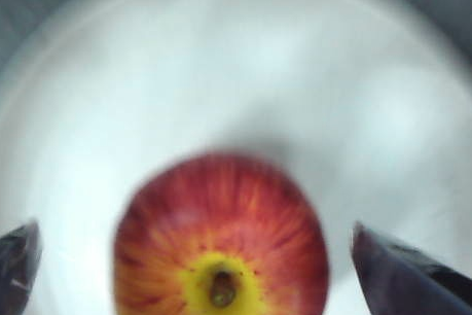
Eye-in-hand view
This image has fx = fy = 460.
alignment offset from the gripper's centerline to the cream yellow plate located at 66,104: Left: 55 mm, then up: 18 mm
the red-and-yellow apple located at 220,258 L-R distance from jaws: Right: 6 mm
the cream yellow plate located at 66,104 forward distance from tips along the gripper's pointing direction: 73 mm
